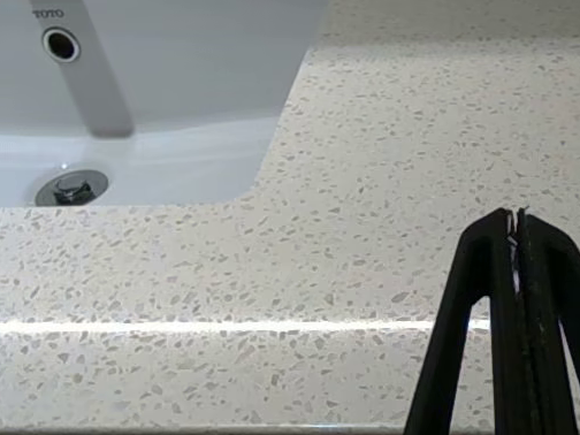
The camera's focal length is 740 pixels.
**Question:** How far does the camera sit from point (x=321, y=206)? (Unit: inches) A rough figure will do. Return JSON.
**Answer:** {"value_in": 13}

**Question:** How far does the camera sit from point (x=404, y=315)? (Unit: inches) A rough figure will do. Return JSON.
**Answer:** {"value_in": 11}

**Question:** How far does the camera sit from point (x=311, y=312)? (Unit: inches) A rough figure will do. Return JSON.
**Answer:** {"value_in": 11}

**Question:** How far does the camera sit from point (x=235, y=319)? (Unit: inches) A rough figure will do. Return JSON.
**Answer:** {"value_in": 11}

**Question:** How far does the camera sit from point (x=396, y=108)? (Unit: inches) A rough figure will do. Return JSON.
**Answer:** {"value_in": 15}

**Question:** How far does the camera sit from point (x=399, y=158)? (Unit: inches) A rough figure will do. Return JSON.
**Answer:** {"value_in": 14}

